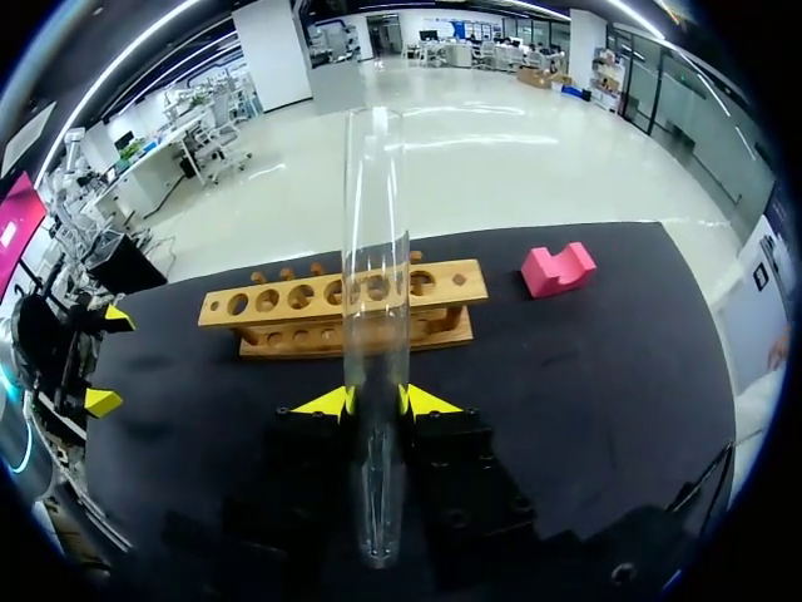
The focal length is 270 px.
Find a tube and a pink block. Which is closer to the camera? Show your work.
Tube: pixel (377, 235), depth ~ 9.9 cm
Pink block: pixel (549, 275), depth ~ 23.0 cm
Compare the depths: 9.9 < 23.0
Closer: tube
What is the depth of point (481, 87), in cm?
322.3
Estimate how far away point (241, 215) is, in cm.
181.6
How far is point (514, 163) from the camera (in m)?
1.84
